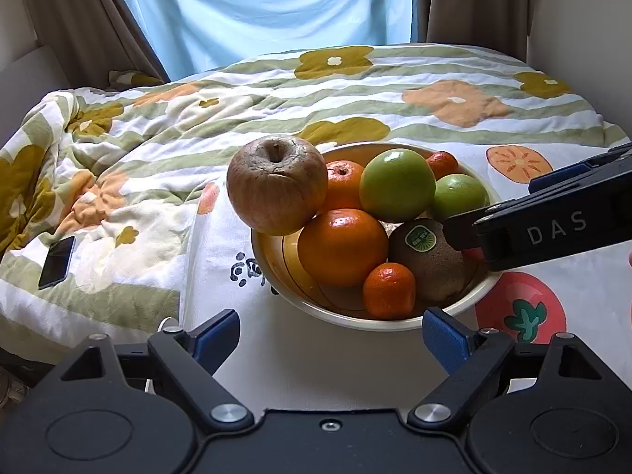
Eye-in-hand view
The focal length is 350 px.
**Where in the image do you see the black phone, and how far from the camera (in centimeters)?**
(56, 261), 55.1 cm

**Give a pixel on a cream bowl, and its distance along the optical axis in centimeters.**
(469, 299), 19.7 cm

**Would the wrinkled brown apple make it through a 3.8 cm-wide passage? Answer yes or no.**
no

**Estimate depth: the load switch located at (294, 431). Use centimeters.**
This photo doesn't show any load switch.

